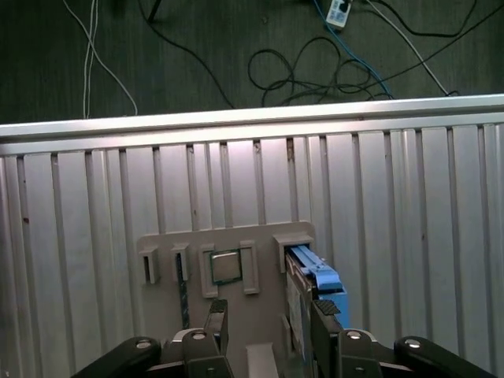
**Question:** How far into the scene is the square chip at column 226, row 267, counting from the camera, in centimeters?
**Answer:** I'd say 35.8 centimeters.

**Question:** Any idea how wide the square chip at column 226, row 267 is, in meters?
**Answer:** Close to 0.033 meters.

